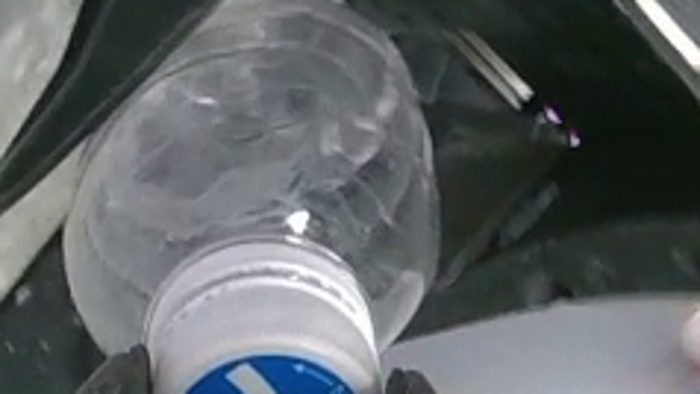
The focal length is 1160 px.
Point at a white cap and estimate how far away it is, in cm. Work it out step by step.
Position in the image: (260, 330)
Endpoints: (154, 389), (377, 373)
Size in pixels = sqrt((377 - 154)^2 + (389 - 373)^2) = 224 px
True size ≈ 2.7 cm
Depth = focal length * true size / size in pixels = 1160 * 2.7 / 224 = 14.0 cm
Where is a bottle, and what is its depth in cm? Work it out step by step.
Position in the image: (254, 219)
Endpoints: (75, 200), (419, 300)
Size in pixels = sqrt((419 - 75)^2 + (300 - 200)^2) = 358 px
True size ≈ 5.8 cm
Depth = focal length * true size / size in pixels = 1160 * 5.8 / 358 = 18.8 cm
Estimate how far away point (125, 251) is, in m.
0.177
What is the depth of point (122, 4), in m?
0.181
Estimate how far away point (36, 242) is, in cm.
40.1
